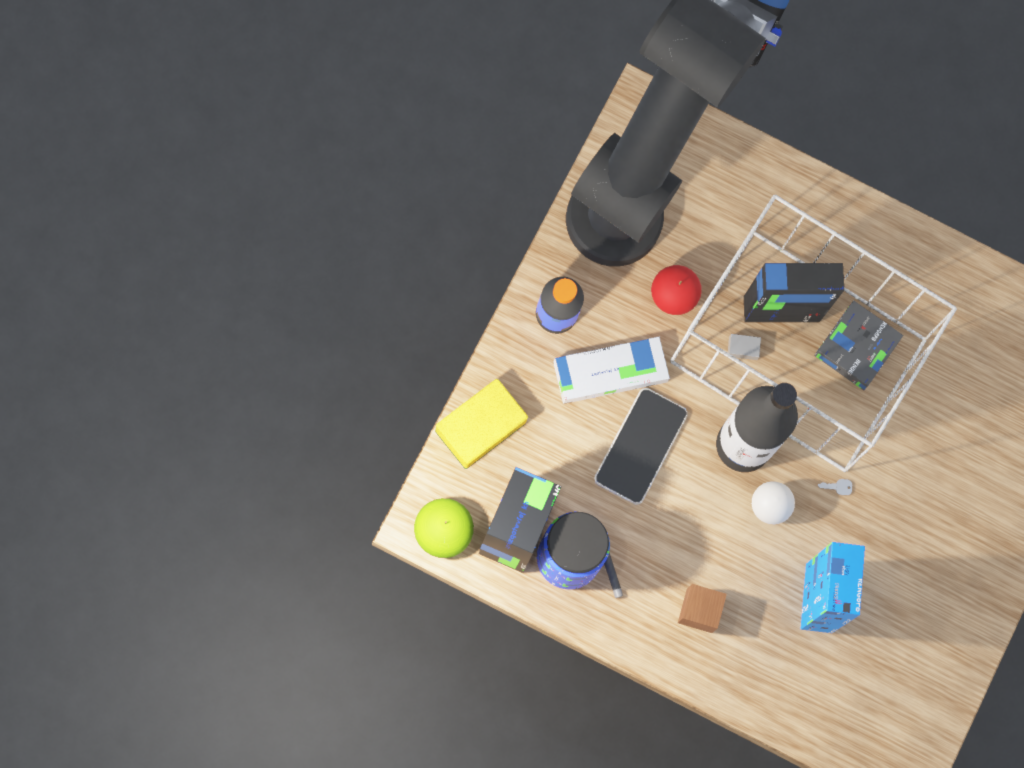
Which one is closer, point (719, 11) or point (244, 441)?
point (719, 11)

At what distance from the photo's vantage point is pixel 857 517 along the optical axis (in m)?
3.408

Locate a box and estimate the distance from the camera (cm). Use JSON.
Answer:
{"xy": [611, 370], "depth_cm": 340.1}

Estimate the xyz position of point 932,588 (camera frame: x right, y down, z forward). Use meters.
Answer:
(0.559, 0.272, 3.393)

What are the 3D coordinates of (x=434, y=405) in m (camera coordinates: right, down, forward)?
(-0.125, 0.035, 4.100)

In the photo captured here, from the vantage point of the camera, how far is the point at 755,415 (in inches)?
126.09

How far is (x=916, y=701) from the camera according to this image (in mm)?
3357

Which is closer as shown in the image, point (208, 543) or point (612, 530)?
point (612, 530)

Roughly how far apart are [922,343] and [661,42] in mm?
684

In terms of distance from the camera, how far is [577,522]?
3.243 meters

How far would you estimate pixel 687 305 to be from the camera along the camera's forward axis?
11.172 feet

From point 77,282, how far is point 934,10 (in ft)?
4.947

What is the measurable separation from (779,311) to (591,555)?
0.439m

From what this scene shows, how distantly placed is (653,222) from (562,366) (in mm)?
229

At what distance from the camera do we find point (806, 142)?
425.2cm

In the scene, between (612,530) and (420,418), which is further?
(420,418)

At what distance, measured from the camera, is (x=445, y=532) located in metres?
3.287

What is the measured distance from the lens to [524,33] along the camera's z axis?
425.7 cm
